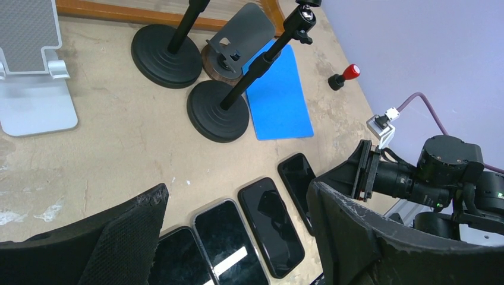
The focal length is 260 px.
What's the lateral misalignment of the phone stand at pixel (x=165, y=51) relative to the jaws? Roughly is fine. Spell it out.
One hundred thirty-one millimetres left.

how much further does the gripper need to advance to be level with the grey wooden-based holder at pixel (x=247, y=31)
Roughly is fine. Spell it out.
Three hundred twenty-nine millimetres.

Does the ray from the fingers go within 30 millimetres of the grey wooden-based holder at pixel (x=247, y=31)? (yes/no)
No.

